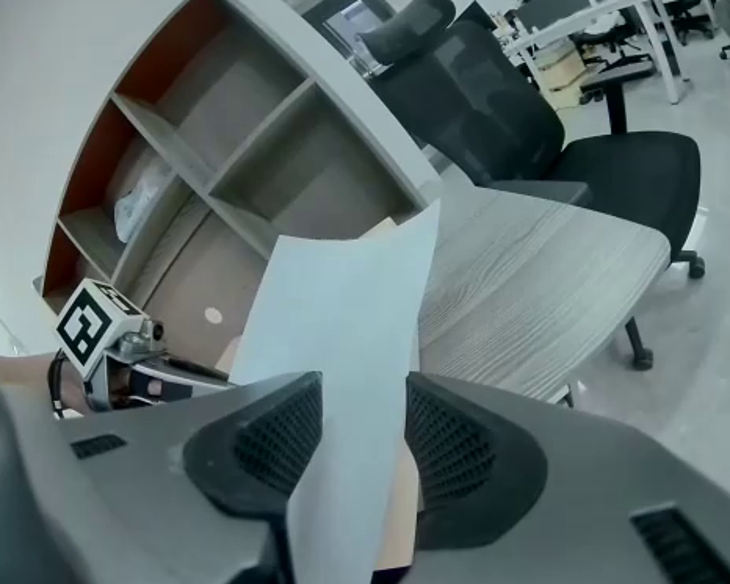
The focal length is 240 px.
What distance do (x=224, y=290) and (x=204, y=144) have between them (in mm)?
343

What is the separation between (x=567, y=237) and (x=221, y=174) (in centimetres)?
44.0

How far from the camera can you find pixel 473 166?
23.86 inches

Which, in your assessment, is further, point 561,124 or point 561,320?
point 561,124

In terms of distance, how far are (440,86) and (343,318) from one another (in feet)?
2.451

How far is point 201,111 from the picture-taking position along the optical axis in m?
0.336

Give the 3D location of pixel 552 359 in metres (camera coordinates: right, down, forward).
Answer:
(0.111, 0.044, 0.121)

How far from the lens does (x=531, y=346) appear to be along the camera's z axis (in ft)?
0.443

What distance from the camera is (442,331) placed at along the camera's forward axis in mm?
197

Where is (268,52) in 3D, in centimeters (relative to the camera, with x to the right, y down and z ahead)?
(-18.9, -45.6, 29.8)

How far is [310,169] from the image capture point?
0.436 m

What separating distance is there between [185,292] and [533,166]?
3.611 ft

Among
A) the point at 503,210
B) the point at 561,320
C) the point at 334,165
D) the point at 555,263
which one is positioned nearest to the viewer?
the point at 561,320

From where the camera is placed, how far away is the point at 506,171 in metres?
0.611

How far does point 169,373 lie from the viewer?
17.0cm

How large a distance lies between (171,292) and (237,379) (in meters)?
0.506

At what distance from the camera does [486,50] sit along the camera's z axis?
0.470 metres

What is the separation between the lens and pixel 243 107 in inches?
13.77

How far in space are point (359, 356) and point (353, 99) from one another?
0.469 metres

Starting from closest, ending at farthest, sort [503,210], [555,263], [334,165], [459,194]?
[555,263] < [503,210] < [459,194] < [334,165]

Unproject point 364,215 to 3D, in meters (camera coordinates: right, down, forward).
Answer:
(-0.002, -0.168, 0.498)

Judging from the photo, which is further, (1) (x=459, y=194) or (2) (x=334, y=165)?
(2) (x=334, y=165)
